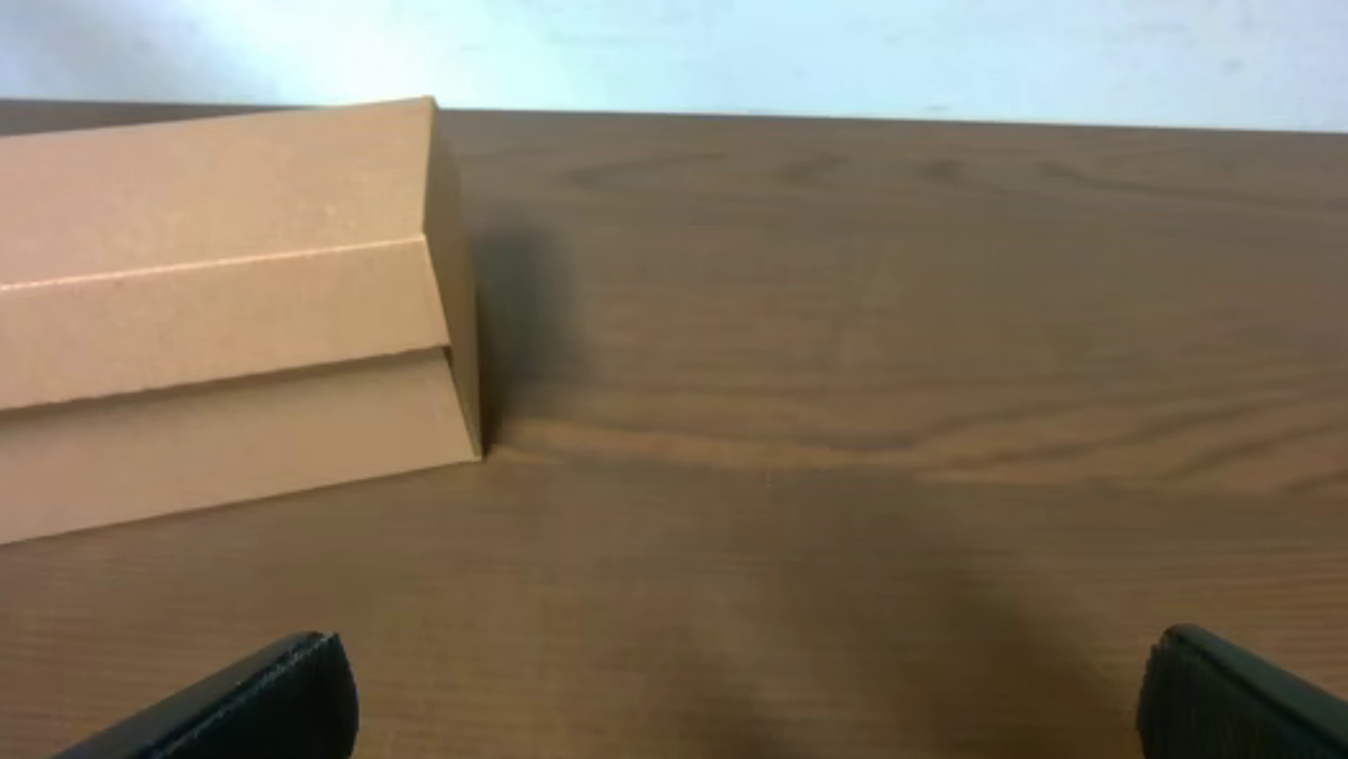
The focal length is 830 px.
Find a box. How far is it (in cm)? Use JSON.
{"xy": [203, 280], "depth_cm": 25.3}
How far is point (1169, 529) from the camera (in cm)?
30.6
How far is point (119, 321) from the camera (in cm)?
25.3
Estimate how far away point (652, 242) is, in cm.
46.3
